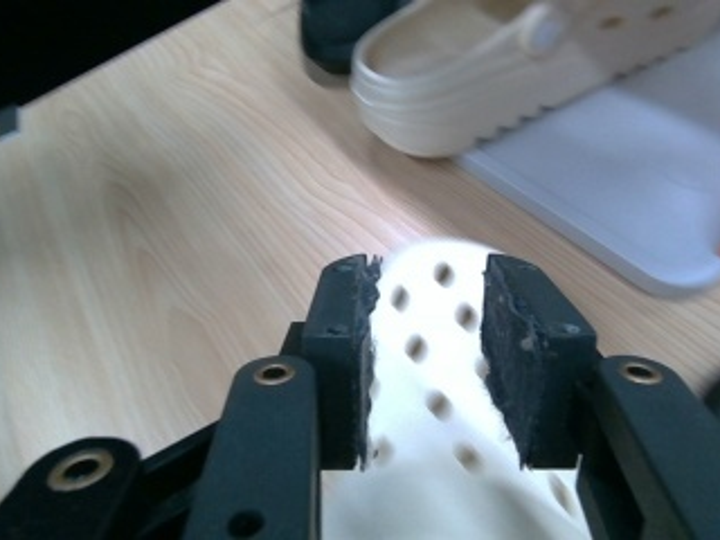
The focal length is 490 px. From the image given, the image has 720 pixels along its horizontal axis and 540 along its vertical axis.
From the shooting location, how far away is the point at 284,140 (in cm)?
35.5

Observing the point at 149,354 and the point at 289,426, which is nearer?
the point at 289,426

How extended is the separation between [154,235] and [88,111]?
0.19m

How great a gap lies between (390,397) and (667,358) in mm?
135

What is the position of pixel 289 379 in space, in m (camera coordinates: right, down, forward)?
(-0.010, 0.015, 0.070)

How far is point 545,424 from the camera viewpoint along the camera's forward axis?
0.252ft

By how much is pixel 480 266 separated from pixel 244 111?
27.3 cm

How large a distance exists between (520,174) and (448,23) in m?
0.11

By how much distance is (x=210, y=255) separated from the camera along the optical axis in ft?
1.01

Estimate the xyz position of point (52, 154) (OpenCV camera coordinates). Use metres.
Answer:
(-0.251, -0.095, 0.414)

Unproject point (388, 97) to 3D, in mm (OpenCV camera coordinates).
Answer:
(16, -94, 267)

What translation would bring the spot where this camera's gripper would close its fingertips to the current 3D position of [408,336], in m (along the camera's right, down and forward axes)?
(0.002, 0.017, 0.061)

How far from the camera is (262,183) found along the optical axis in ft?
1.10

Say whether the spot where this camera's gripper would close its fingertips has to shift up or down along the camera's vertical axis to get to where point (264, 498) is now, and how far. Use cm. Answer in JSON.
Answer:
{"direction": "down", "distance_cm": 1.7}

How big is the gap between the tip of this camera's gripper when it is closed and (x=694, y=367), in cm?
16.3

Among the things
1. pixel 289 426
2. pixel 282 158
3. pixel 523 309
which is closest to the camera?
pixel 289 426

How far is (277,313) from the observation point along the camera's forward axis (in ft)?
0.89

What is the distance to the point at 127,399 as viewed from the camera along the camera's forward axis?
0.26 metres

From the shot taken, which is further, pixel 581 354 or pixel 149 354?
pixel 149 354

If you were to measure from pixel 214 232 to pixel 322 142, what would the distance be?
0.10 metres

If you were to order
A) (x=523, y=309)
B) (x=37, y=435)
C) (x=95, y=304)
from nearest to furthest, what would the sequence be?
(x=523, y=309), (x=37, y=435), (x=95, y=304)

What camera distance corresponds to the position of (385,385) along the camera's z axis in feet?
0.53

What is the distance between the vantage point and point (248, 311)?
277mm

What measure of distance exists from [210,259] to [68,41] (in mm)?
362

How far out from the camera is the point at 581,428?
7.4 centimetres

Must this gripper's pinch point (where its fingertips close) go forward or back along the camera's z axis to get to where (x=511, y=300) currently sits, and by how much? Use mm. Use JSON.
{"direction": "back", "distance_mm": 24}
